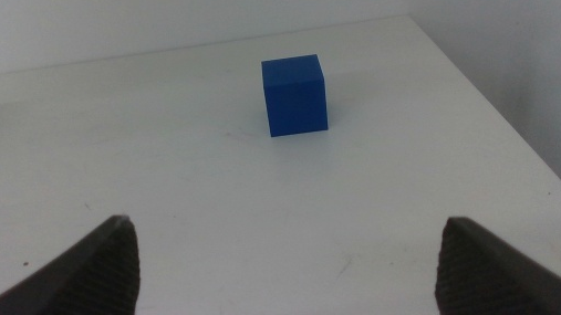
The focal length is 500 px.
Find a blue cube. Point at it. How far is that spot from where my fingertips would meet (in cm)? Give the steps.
Where the fingertips would meet: at (291, 248), depth ~ 11.9 cm
Blue cube: at (294, 95), depth ~ 41.4 cm
Forward = object depth - fingertip depth = 41.4 - 11.9 = 29.5 cm
Right of the fingertips ~ 1.9 cm
Down from the fingertips ~ -4.8 cm
Total distance = sqrt(forward**2 + right**2 + down**2) = sqrt(29.5**2 + 1.9**2 + (-4.8)**2) = 29.9 cm
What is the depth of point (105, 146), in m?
0.456
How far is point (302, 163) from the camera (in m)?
0.401
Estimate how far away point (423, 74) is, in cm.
50.2
